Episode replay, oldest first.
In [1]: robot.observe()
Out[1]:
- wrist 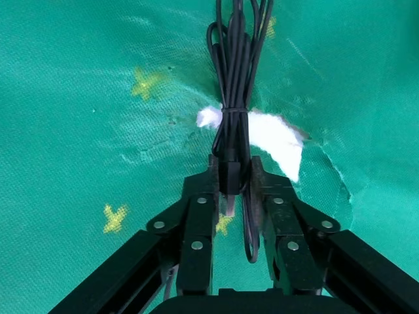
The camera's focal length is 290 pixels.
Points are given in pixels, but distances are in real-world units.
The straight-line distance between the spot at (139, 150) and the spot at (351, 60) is 6 inches.
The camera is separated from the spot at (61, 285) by 6 inches.
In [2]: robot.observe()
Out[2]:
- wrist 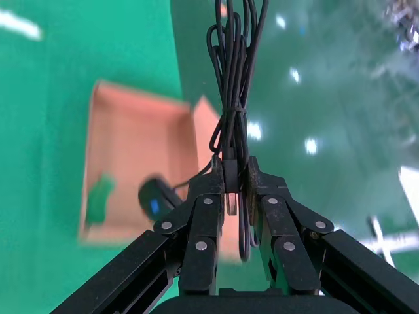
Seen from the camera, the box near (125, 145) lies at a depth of 18 inches.
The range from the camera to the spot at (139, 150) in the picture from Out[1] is 6 inches.
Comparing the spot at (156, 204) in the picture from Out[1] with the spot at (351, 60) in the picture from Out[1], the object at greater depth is the spot at (351, 60) in the picture from Out[1].
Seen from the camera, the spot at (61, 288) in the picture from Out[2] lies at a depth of 13 inches.
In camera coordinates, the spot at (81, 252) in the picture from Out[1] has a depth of 6 inches.
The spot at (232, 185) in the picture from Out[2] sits 6 inches from the camera.
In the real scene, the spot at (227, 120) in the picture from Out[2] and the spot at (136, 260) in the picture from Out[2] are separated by 4 inches, point to point.
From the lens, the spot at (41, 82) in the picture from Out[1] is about 5 inches away.
